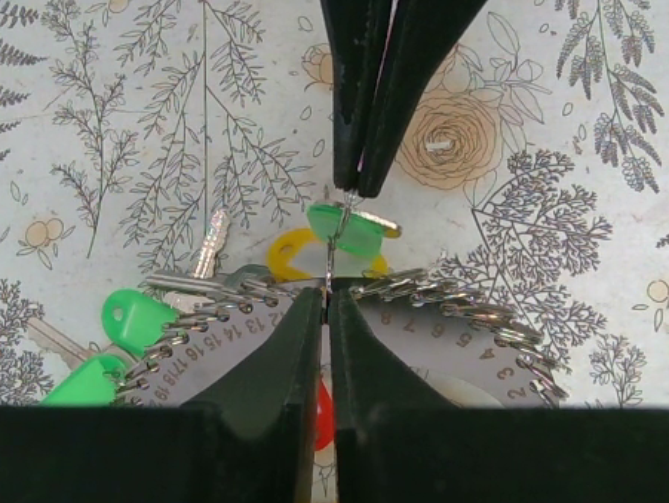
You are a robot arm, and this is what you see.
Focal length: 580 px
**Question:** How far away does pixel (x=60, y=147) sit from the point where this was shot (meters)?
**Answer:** It's roughly 0.236 meters from the lens.

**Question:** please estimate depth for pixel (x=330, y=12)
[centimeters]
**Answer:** Close to 10.0 centimeters.

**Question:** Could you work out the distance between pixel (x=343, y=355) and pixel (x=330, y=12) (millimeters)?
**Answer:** Around 60 millimeters, point to point.

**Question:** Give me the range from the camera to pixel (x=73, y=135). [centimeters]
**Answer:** I'd say 23.6 centimeters.

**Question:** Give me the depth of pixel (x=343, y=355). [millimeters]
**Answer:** It's about 100 millimeters away.

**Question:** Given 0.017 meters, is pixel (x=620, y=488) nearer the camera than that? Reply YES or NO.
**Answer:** NO

